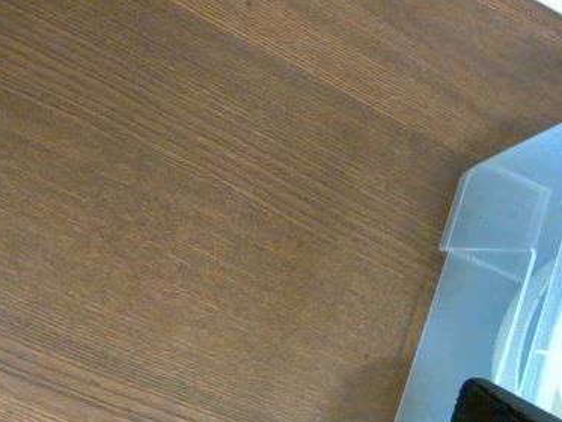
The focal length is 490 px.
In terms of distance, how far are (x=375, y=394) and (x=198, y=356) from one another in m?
0.128

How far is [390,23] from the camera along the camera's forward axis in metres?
0.384

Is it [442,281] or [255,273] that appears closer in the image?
[255,273]

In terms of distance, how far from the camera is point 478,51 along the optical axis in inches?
15.79

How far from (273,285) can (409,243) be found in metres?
0.106

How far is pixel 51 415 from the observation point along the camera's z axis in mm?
284

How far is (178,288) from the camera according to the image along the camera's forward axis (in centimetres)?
31.6

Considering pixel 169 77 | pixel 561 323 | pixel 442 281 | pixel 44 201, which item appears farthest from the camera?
pixel 442 281

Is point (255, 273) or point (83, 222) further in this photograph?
point (255, 273)

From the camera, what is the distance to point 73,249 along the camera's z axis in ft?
0.987

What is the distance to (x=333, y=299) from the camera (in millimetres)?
345

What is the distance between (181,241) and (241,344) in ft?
0.261

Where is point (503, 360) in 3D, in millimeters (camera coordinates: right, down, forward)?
(110, 75, 253)

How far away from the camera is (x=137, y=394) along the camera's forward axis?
0.300 meters

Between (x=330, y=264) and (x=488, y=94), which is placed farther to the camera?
(x=488, y=94)

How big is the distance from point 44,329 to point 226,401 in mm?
127

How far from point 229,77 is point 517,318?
23.1cm

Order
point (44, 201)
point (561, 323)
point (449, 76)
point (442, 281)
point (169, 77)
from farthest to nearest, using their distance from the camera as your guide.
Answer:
point (449, 76) → point (442, 281) → point (169, 77) → point (44, 201) → point (561, 323)

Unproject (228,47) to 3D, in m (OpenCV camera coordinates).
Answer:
(-0.038, -0.114, 0.347)

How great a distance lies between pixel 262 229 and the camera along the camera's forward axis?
337 mm

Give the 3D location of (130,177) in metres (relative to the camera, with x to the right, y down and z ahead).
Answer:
(-0.100, -0.022, 0.317)

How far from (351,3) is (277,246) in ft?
0.623

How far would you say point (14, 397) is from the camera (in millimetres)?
280
